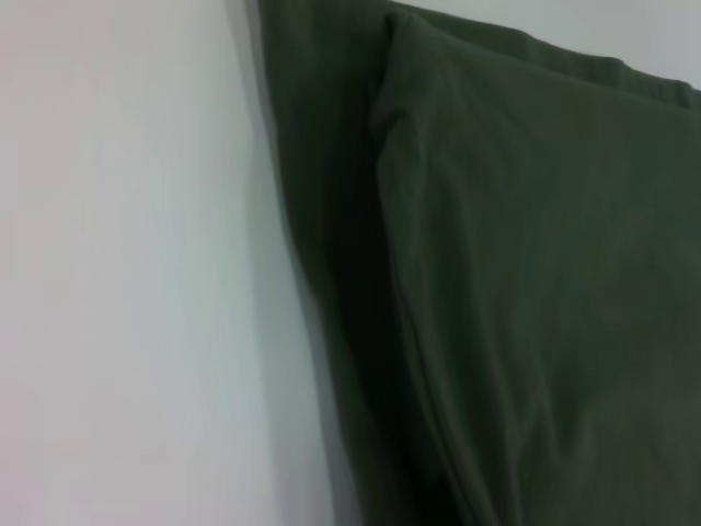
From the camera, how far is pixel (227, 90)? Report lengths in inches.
8.7 inches
